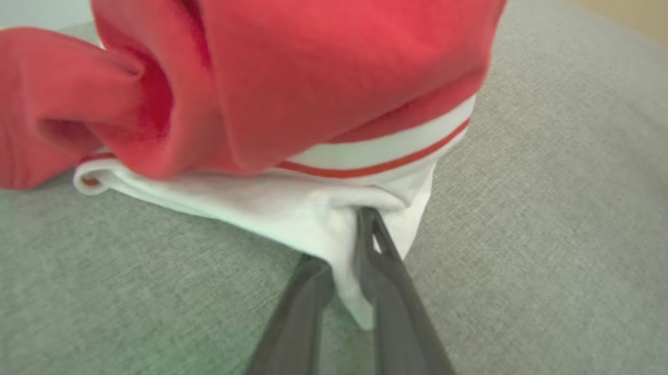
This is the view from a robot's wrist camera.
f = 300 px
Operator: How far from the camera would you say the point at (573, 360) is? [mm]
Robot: about 98 millimeters
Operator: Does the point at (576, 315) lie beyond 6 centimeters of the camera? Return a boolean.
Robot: true
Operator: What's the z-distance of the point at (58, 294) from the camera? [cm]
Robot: about 8.4 centimeters
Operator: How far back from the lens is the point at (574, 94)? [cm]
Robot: about 20.6 centimeters
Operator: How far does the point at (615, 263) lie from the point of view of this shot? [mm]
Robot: about 125 millimeters
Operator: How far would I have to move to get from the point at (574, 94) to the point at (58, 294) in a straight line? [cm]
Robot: about 29.6 centimeters
